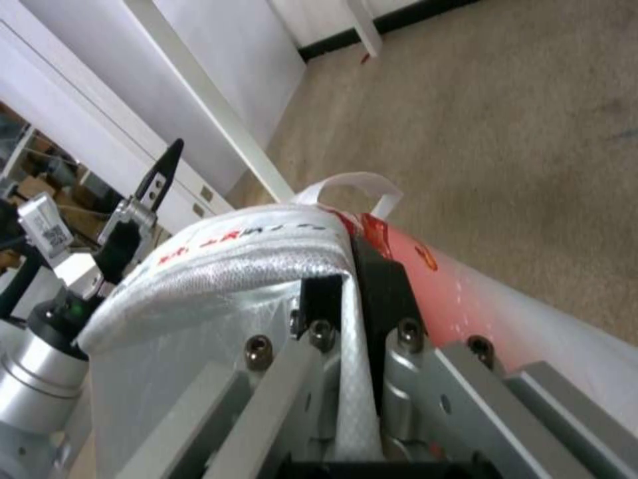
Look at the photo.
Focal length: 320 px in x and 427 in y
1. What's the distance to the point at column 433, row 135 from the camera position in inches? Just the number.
30.9
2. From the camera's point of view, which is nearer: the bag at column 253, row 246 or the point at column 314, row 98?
bag at column 253, row 246
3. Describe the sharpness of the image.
Slightly soft and grainy.
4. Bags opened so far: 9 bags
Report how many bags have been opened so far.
So far, 9 bags have been opened.
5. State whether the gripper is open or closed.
Closed, pinching the bag's edge.
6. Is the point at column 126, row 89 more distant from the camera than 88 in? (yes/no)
no
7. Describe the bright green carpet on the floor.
The floor is brownish-tan, not green.
